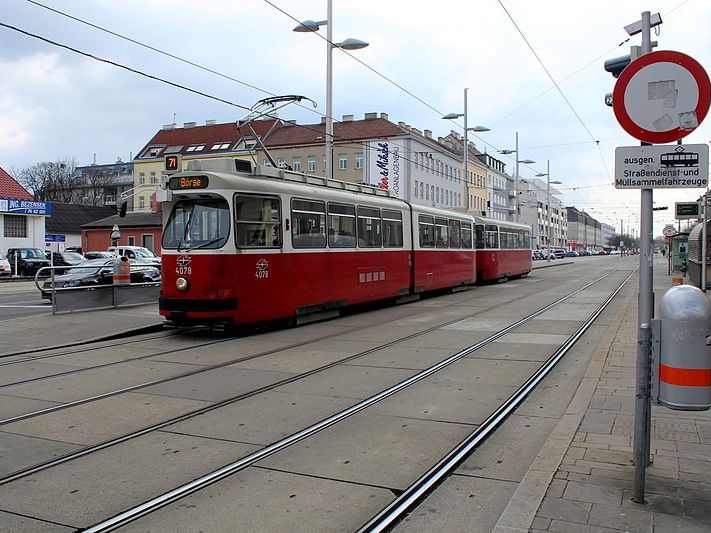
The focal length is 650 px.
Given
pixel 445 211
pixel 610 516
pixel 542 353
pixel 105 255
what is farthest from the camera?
pixel 105 255

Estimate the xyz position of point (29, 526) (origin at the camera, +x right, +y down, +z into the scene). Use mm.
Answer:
(-1968, 1570, 3915)

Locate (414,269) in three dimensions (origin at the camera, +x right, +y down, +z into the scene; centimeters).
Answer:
(181, 9, 1993)

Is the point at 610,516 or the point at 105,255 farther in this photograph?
the point at 105,255

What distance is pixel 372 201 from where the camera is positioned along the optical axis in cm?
1724

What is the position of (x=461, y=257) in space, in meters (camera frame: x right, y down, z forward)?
(4.07, -0.35, 24.98)

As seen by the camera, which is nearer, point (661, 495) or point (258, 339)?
point (661, 495)

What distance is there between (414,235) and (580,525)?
16421 millimetres

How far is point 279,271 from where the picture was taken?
13.0 metres

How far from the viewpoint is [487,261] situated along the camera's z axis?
29.2 meters

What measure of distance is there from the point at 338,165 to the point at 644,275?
66170mm

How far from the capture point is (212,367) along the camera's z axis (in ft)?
30.3

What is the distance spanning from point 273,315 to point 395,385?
5.42 m

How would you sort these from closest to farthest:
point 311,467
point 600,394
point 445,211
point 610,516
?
1. point 610,516
2. point 311,467
3. point 600,394
4. point 445,211

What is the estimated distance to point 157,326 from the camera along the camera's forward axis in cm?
1341

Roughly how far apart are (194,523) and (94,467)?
146 centimetres

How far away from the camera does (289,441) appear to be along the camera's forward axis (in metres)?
5.68

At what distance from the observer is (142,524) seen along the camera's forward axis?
398 centimetres

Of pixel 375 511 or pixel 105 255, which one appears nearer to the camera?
pixel 375 511

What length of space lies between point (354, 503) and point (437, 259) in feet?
59.0

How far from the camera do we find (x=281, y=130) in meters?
74.8

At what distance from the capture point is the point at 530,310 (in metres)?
17.2

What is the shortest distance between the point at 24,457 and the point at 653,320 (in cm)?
484
